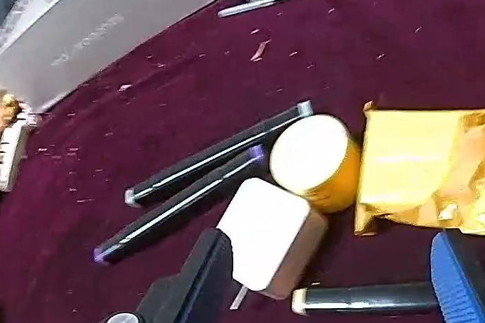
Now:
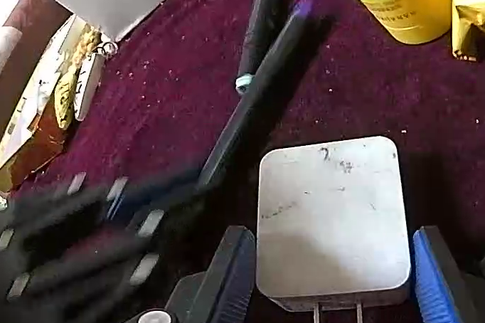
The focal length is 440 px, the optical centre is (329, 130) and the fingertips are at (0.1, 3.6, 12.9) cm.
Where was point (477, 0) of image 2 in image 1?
[379, 200]
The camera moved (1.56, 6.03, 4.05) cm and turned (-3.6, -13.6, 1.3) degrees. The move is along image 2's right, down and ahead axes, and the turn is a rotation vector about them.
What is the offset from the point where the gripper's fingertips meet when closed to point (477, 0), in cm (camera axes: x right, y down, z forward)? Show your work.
Same point in image 1: (379, 200)
Lens distortion: noticeable, but triangulation still works here
With the camera's turn undone = (379, 200) rotated by (3.6, 13.6, -1.3) degrees = (490, 173)
Parallax in y = 173 − 0 = 173 px
Pixels from centre = 173 − 130 = 43 px
Depth = (focal length × move down − pixels from centre × move ahead) ÷ parallax = (440 × 6.03 − 43 × 4.05) ÷ 173 = (2653.2 − 174.15) ÷ 173 = 2479.05 ÷ 173 = 14.3 cm
Right of the camera ≈ 5.2 cm
Down from the camera ≈ -4.6 cm
From the fingertips = (right, down, depth) − fingertips = (5.2, -4.6, 14.3) − (0.1, 3.6, 12.9) = (5.1, -8.2, 1.4) cm
Between the fingers? no
